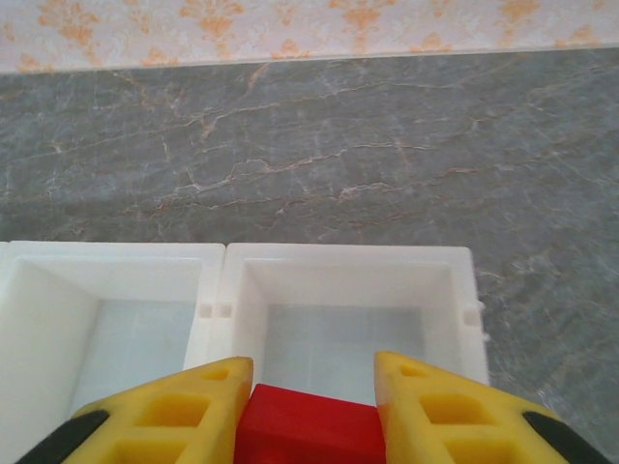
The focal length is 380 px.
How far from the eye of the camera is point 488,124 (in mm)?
315

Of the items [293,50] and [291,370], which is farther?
[293,50]

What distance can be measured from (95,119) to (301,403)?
363mm

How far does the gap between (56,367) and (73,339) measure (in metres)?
0.02

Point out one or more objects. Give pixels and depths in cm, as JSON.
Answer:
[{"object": "end bin", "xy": [464, 291], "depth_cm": 17.3}, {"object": "red brick", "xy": [308, 429], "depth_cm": 7.9}]

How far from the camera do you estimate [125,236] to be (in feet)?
0.95

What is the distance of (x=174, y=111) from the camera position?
1.143 feet

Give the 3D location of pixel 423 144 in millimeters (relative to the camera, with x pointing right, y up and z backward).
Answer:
(90, 69, -309)

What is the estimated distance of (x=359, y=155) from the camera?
0.31 m

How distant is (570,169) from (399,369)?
0.28 m

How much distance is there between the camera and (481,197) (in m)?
0.28

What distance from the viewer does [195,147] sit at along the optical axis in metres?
0.33

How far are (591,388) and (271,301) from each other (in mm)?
197

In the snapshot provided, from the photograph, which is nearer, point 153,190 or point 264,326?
point 264,326

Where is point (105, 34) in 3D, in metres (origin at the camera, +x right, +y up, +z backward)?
(-0.209, 0.196, -0.377)

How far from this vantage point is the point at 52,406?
221 millimetres

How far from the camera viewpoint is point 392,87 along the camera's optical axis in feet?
1.12

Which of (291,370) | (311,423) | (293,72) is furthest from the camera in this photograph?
(293,72)
